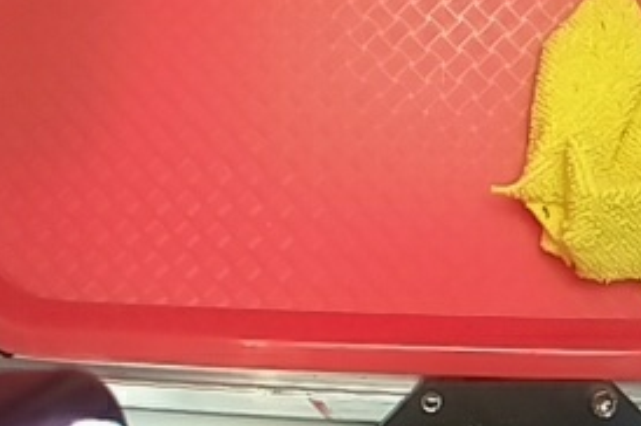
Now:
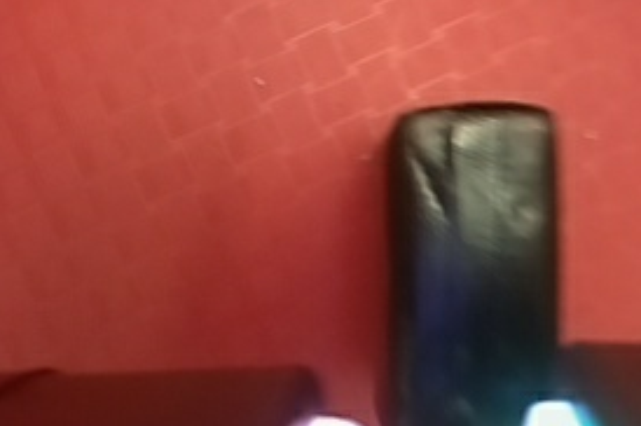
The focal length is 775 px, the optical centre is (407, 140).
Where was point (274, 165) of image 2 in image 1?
out of view
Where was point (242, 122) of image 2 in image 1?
out of view
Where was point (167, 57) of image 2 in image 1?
out of view
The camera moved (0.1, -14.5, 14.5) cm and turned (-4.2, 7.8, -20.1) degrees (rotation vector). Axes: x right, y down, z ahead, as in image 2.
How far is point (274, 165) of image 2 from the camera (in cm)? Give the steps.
In image 1: out of view, so can't triangulate
Estimated depth ≈ 14.1 cm
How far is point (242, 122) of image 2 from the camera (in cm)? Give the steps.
In image 1: out of view, so can't triangulate
Estimated depth ≈ 14.0 cm
